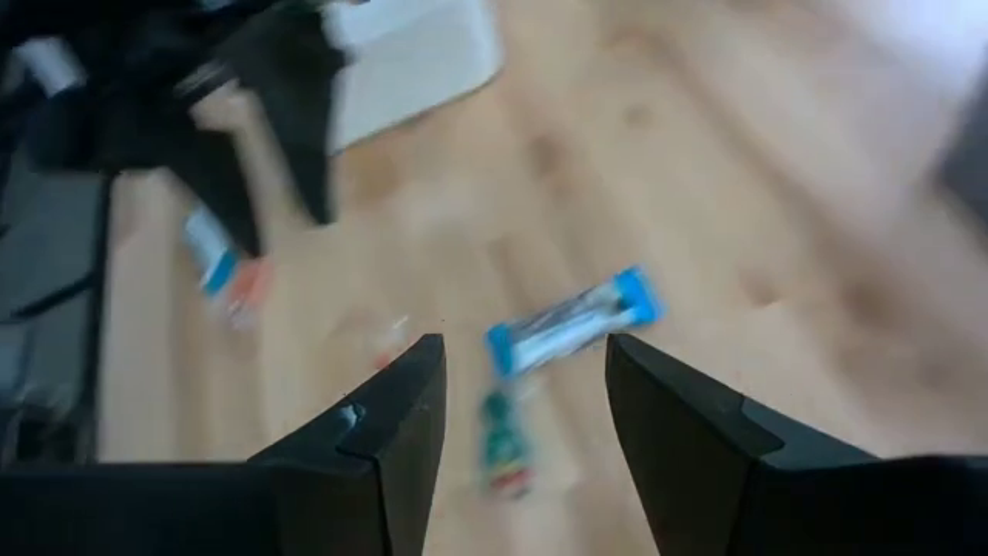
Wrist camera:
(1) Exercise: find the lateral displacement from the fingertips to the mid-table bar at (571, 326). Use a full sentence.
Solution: The lateral offset of the mid-table bar at (571, 326) from the gripper fingertips is 33 millimetres right.
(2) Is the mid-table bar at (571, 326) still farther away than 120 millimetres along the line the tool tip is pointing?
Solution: yes
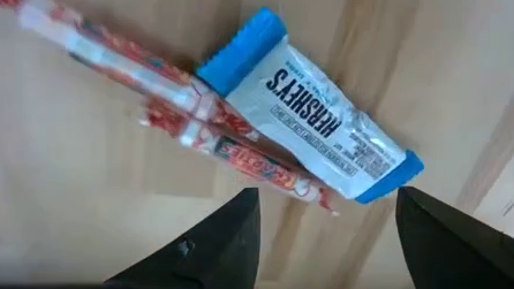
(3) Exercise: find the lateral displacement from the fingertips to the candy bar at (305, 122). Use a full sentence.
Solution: The lateral offset of the candy bar at (305, 122) from the gripper fingertips is 10 millimetres left.
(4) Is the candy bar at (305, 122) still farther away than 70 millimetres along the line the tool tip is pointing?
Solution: no
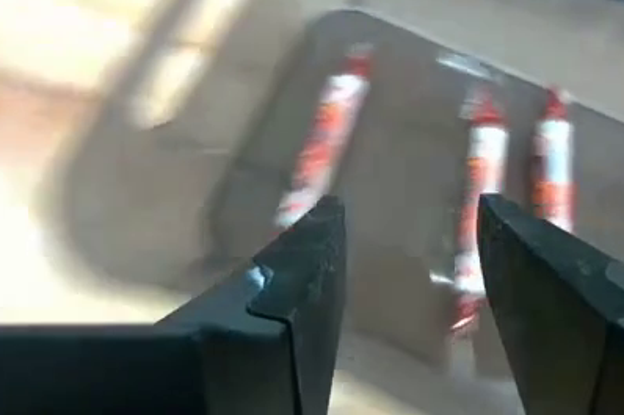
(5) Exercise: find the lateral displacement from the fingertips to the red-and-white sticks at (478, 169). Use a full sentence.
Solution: The lateral offset of the red-and-white sticks at (478, 169) from the gripper fingertips is 29 millimetres right.
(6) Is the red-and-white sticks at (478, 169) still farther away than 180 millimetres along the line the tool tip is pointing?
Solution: no
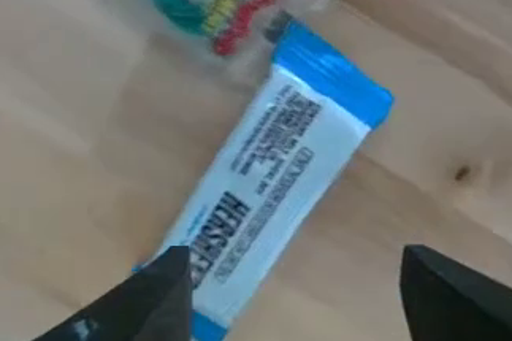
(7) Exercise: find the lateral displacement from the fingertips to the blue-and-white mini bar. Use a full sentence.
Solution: The lateral offset of the blue-and-white mini bar from the gripper fingertips is 9 millimetres left.
